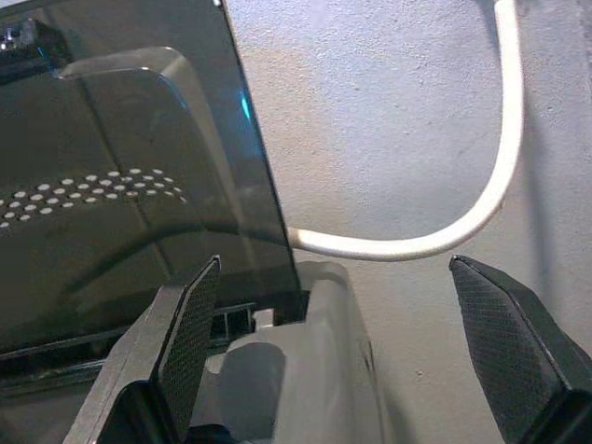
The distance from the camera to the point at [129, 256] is 0.332 meters.
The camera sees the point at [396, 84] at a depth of 0.425 meters.
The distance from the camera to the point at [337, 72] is 0.428 meters.
